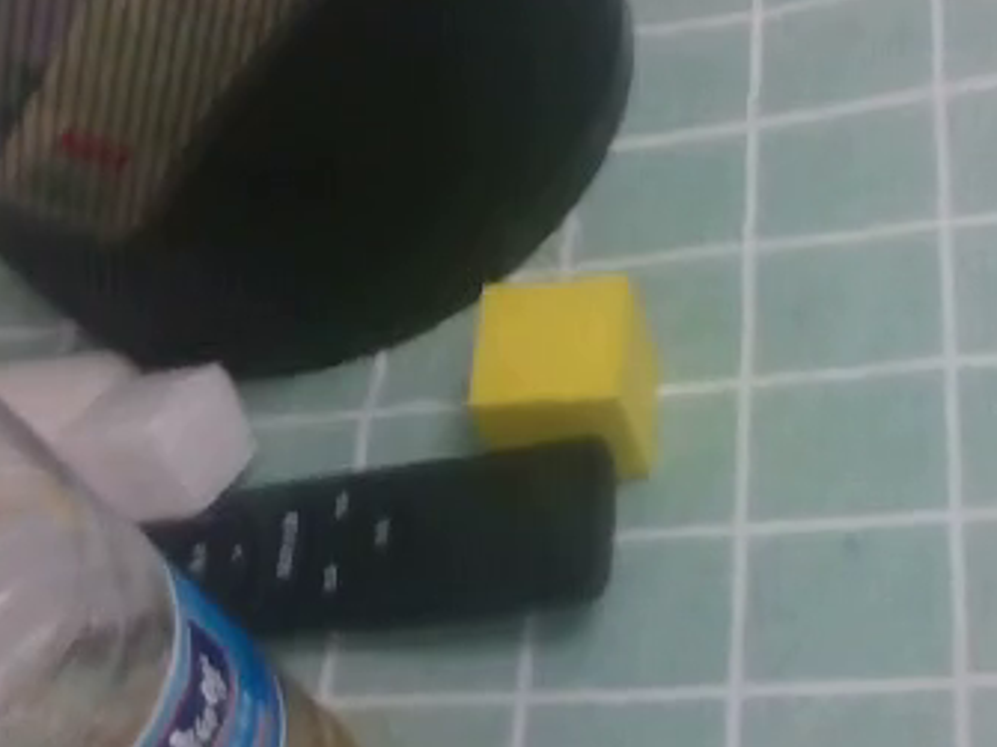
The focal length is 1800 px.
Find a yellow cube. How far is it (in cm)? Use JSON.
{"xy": [563, 367], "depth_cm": 42.2}
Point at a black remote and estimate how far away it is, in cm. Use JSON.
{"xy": [394, 543], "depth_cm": 43.3}
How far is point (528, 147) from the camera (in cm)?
48.0
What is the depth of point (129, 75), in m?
0.41
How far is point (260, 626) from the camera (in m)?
0.44
